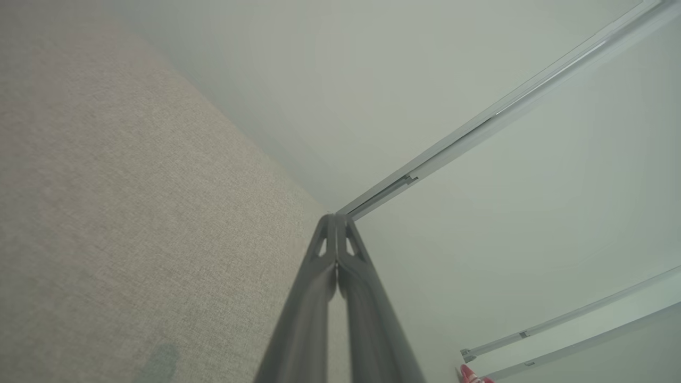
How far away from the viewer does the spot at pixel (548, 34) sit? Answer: ~50.6 cm
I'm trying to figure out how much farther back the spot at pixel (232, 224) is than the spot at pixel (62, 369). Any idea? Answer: ~13.0 cm
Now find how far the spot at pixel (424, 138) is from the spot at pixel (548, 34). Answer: ~31.7 cm
